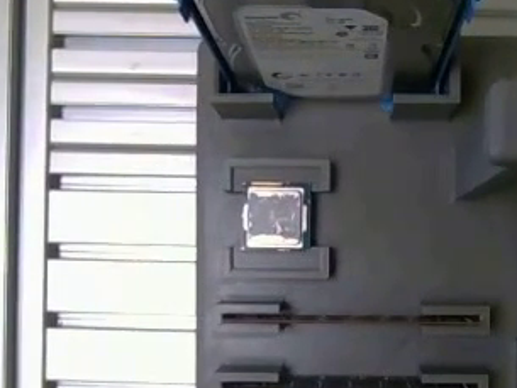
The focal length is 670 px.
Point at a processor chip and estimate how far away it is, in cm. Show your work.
Position in the image: (277, 207)
Edges: (243, 216), (307, 216)
Size in pixels = 307 - 243 = 64 px
Real size ≈ 3.4 cm
Depth = focal length × real size / size in pixels = 670 × 3.4 / 64 = 35.6 cm
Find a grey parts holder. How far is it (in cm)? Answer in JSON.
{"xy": [404, 307], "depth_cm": 37.0}
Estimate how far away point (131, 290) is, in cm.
37.9
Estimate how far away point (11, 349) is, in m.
0.38
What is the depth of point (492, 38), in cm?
36.8
